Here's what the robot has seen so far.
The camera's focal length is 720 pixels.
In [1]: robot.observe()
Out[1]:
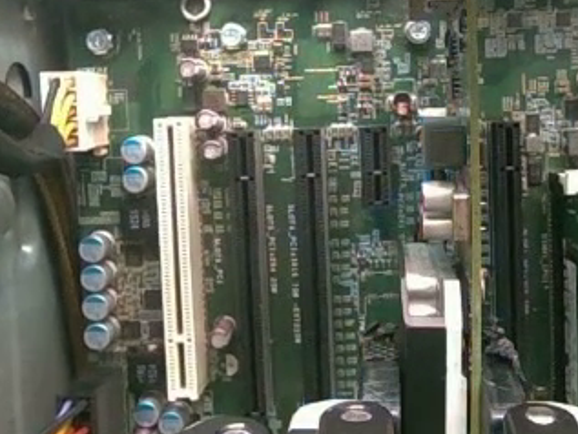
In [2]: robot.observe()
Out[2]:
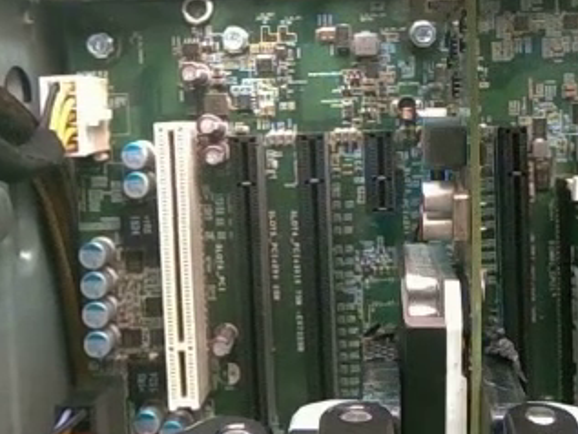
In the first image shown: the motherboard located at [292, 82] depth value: 22.7cm
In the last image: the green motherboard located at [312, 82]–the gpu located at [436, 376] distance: 12.0cm
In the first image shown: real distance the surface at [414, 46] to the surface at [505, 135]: 4.0cm
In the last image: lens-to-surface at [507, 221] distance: 21.8cm
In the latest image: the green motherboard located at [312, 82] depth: 22.3cm
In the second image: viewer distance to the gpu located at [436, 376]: 12.7cm
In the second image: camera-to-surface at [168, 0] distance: 22.4cm
